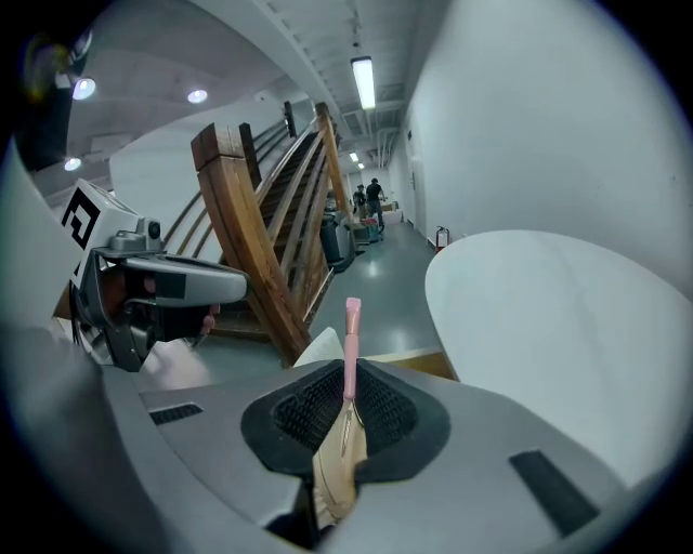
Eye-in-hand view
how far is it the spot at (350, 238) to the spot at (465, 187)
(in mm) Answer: Roughly 1560 mm in a straight line.
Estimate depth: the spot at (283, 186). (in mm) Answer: 1230 mm from the camera.
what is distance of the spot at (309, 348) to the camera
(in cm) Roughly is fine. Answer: 22 cm from the camera.
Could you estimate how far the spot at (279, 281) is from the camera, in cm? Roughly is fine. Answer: Roughly 78 cm from the viewpoint.
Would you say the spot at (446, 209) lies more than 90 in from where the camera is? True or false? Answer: False.
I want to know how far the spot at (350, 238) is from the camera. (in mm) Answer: Its depth is about 2302 mm.
